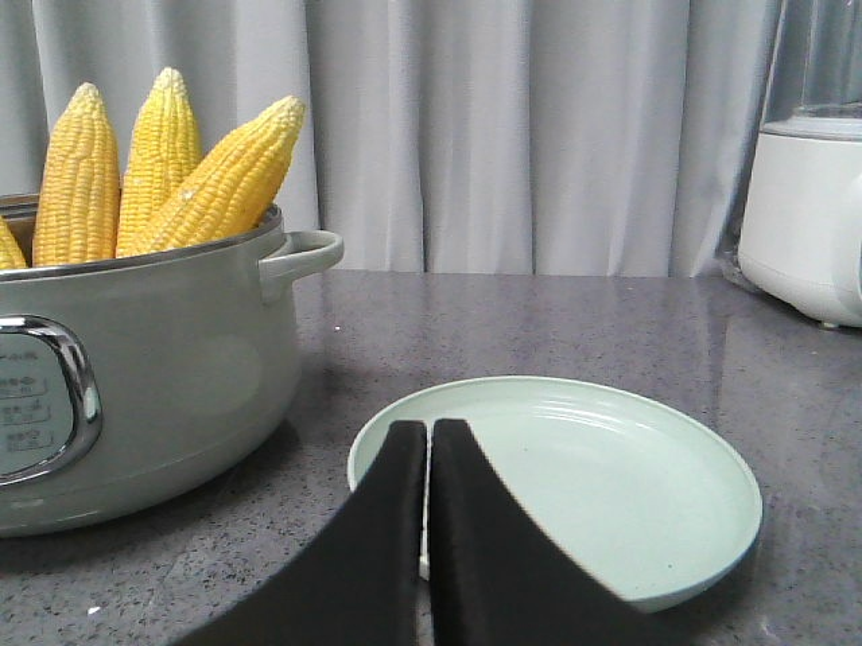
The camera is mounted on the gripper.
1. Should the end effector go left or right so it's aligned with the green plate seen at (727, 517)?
Right
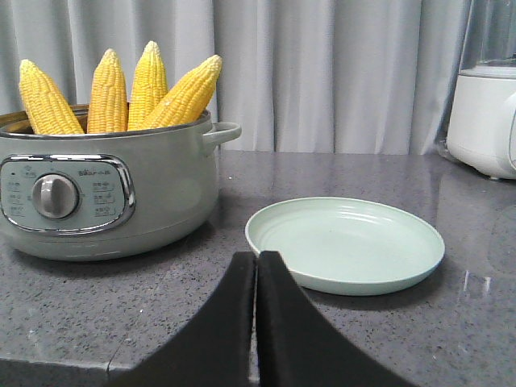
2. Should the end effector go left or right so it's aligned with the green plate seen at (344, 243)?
Right
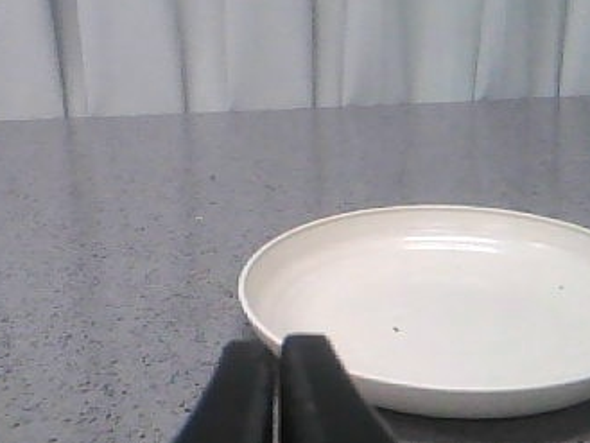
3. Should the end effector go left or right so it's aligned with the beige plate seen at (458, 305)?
Right
